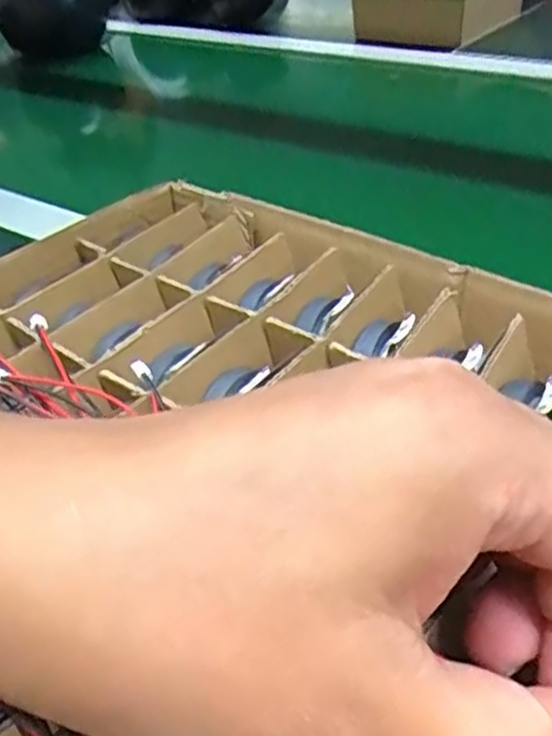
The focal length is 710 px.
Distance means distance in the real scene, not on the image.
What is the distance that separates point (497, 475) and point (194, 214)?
255mm

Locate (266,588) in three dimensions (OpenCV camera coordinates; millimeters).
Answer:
(-1, 33, 107)

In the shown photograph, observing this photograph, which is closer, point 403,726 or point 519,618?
point 403,726

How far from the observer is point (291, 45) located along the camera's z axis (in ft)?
2.46

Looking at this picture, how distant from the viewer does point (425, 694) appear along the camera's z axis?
0.368ft

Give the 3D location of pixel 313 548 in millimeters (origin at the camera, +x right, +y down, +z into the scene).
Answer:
(6, 27, 109)

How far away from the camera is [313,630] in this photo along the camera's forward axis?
10.7cm

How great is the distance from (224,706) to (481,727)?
41 millimetres

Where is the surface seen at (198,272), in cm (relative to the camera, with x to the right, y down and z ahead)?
(-3.5, -4.3, 31.7)

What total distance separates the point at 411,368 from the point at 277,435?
2.7cm

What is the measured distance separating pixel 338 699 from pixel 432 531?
0.03m

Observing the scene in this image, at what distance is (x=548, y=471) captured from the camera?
0.389 feet

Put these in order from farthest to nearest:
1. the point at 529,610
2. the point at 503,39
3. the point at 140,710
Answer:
the point at 503,39 → the point at 529,610 → the point at 140,710

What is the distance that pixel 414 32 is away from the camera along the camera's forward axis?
0.71 m

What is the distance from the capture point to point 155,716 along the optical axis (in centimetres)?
10.6

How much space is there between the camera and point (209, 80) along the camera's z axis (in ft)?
2.80

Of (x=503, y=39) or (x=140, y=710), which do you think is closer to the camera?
(x=140, y=710)

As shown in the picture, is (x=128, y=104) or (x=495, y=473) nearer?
(x=495, y=473)

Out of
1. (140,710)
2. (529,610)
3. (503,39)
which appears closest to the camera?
(140,710)

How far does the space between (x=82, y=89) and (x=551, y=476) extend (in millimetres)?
720

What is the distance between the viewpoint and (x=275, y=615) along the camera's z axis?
0.349ft

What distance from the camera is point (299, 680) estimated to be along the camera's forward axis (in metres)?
0.11

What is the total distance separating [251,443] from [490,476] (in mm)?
39
